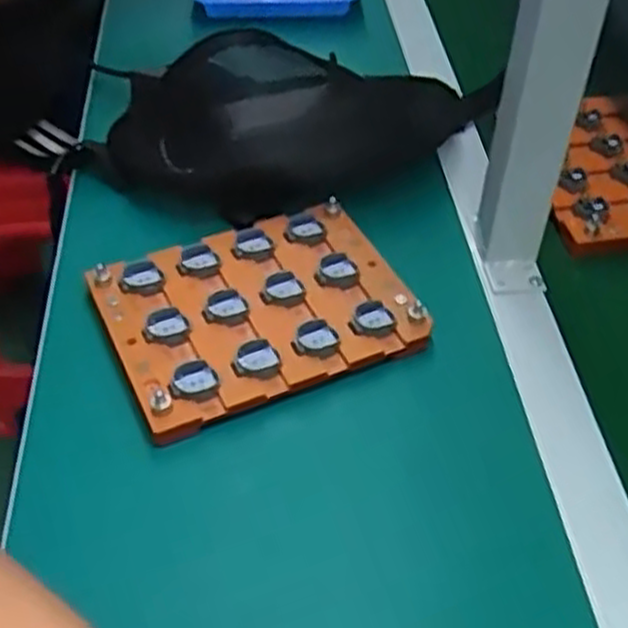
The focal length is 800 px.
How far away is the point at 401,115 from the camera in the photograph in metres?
0.661

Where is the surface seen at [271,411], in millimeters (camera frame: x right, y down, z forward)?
(-27, 63, 512)

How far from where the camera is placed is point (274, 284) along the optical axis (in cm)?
54.0

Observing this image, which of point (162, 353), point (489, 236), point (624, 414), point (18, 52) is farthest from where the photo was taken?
point (18, 52)

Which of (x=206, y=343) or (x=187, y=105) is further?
(x=187, y=105)

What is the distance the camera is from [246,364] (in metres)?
0.491

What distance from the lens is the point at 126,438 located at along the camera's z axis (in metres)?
0.528

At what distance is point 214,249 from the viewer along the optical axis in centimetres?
57.1

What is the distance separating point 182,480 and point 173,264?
0.148m

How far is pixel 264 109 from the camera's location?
2.106 ft

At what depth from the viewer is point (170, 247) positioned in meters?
0.574

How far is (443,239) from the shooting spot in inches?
22.96

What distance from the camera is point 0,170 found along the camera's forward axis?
1069mm

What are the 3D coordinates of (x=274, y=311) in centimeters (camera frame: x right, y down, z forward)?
(-2.6, -0.1, 52.8)

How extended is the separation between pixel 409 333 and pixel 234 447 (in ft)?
0.449

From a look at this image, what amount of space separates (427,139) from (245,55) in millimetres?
156

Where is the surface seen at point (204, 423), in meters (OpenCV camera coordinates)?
(-0.064, 0.064, 0.468)

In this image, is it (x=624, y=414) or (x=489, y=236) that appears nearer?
(x=489, y=236)

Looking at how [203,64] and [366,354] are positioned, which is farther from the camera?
[203,64]

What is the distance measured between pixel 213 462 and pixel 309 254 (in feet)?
0.526

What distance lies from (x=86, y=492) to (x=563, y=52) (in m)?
0.406

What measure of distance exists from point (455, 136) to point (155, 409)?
1.223 feet

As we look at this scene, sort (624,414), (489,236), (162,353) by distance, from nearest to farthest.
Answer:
(162,353) < (489,236) < (624,414)
